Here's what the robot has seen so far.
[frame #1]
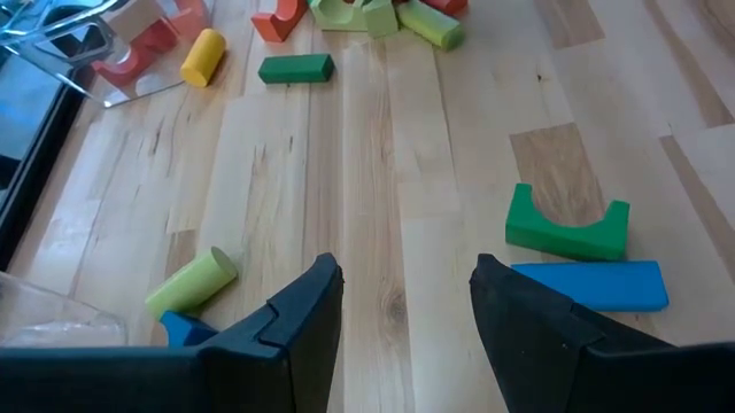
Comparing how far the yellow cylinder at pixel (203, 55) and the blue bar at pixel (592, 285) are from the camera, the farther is the yellow cylinder.
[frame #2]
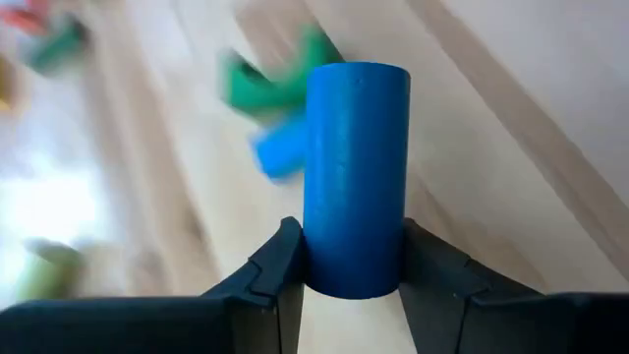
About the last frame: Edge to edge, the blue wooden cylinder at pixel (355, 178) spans 2.8 centimeters.
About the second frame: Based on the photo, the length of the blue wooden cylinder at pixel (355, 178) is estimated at 6.2 centimeters.
